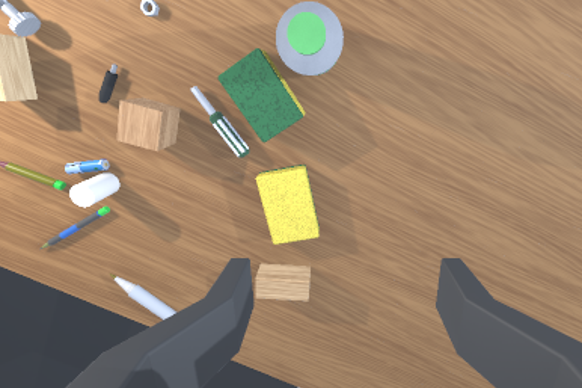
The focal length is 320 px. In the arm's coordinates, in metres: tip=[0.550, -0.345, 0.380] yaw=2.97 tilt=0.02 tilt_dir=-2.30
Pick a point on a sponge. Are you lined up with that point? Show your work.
Sponge: pixel (288, 204)
Going straight down, the gripper lands at: (333, 142)
Offset right in the image ≈ -0.058 m
Offset up in the image ≈ -0.076 m
Image right, in the arm's axes = (cos(yaw), sin(yaw)) = (cos(2.97), sin(2.97)) = (-0.985, 0.171)
Image up, in the arm's axes = (-sin(yaw), cos(yaw)) = (-0.171, -0.985)
Move = offset right · image right + offset up · image up = -0.058 · (-0.985, 0.171) + (-0.076) · (-0.171, -0.985) = (0.070, 0.065) m
New position = tip + move = (0.550, -0.345) + (0.070, 0.065) = (0.620, -0.280) m
Length of the move = √(0.070² + 0.065²) = 0.096 m
Lined up (within 0.02 m)? 0.096 ≥ 0.02, so no
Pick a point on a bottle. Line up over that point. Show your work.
Bottle: pixel (309, 38)
Going straight down, the gripper lands at: (333, 142)
Offset right in the image ≈ -0.020 m
Offset up in the image ≈ 0.109 m
Image right, in the arm's axes = (cos(yaw), sin(yaw)) = (cos(2.97), sin(2.97)) = (-0.985, 0.171)
Image up, in the arm's axes = (-sin(yaw), cos(yaw)) = (-0.171, -0.985)
Move = offset right · image right + offset up · image up = -0.020 · (-0.985, 0.171) + 0.109 · (-0.171, -0.985) = (0.001, -0.111) m
New position = tip + move = (0.550, -0.345) + (0.001, -0.111) = (0.551, -0.456) m
Length of the move = √(0.001² + (-0.111)²) = 0.111 m
Lined up already (within 0.02 m)? 0.111 ≥ 0.02, so no
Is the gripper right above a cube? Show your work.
Cube: pixel (147, 123)
Going straight down, the gripper lands at: (333, 142)
Offset right in the image ≈ -0.211 m
Offset up in the image ≈ 0.033 m
Image right, in the arm's axes = (cos(yaw), sin(yaw)) = (cos(2.97), sin(2.97)) = (-0.985, 0.171)
Image up, in the arm's axes = (-sin(yaw), cos(yaw)) = (-0.171, -0.985)
Move = offset right · image right + offset up · image up = -0.211 · (-0.985, 0.171) + 0.033 · (-0.171, -0.985) = (0.202, -0.069) m
New position = tip + move = (0.550, -0.345) + (0.202, -0.069) = (0.752, -0.414) m
Length of the move = √(0.202² + (-0.069)²) = 0.213 m
Lined up (within 0.02 m)? 0.213 ≥ 0.02, so no
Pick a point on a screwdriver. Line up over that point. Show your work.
Screwdriver: pixel (222, 126)
Going straight down, the gripper lands at: (333, 142)
Offset right in the image ≈ -0.135 m
Offset up in the image ≈ 0.025 m
Image right, in the arm's axes = (cos(yaw), sin(yaw)) = (cos(2.97), sin(2.97)) = (-0.985, 0.171)
Image up, in the arm's axes = (-sin(yaw), cos(yaw)) = (-0.171, -0.985)
Move = offset right · image right + offset up · image up = -0.135 · (-0.985, 0.171) + 0.025 · (-0.171, -0.985) = (0.129, -0.048) m
New position = tip + move = (0.550, -0.345) + (0.129, -0.048) = (0.679, -0.393) m
Length of the move = √(0.129² + (-0.048)²) = 0.138 m
Lined up already (within 0.02 m)? 0.138 ≥ 0.02, so no
